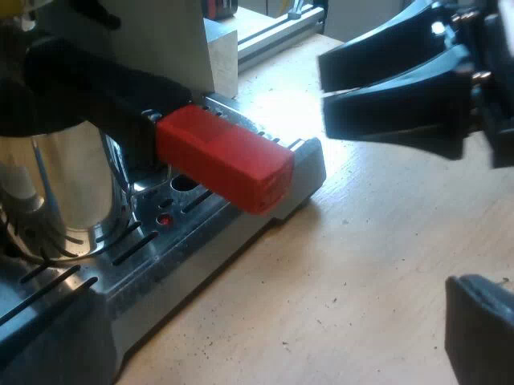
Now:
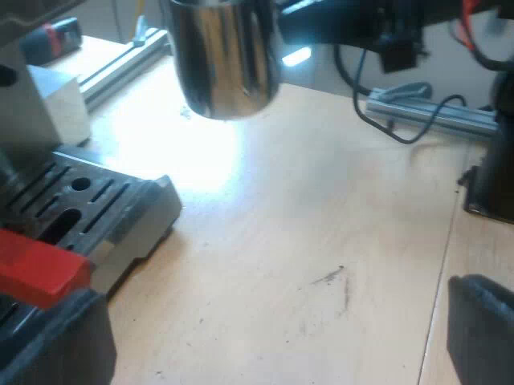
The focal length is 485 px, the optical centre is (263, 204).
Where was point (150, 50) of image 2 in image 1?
[304, 25]
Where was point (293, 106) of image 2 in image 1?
hidden
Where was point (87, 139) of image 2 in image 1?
[233, 98]
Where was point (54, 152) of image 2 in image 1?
[207, 97]
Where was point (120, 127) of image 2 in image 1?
[265, 93]
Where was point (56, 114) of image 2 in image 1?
[211, 65]
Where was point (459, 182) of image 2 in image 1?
out of view
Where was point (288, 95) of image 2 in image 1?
hidden
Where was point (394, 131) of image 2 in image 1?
out of view
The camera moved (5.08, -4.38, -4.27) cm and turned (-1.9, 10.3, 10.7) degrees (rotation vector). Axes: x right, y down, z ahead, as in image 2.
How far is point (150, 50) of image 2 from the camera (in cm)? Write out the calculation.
In image 1: (304, 25)
Lens distortion: small
Corrected for the turn = (304, 25) rotated by (1.9, -10.3, -10.7) degrees = (181, 9)
Disparity in y = 9 − 50 = -41 px
Pixels from centre = 9 − 204 = -195 px
Depth = (focal length × move down − pixels from centre × move ahead) ÷ disparity = (485 × (-4.38) − (-195) × (-4.27)) ÷ (-41) = (-2124.3 − 832.65) ÷ (-41) = -2956.95 ÷ (-41) = 72.1 cm
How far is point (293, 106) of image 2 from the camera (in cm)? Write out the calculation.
In image 1: hidden, so can't triangulate
Estimated depth ≈ 64.7 cm
